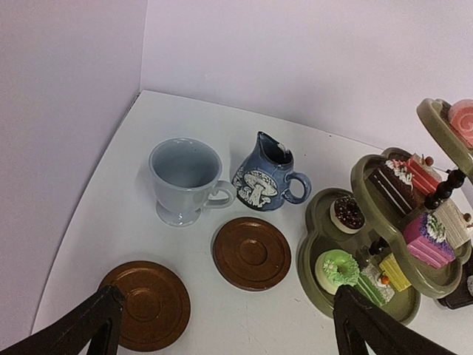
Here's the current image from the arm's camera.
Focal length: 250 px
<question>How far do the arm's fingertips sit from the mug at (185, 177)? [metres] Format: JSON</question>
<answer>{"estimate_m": 0.258}</answer>
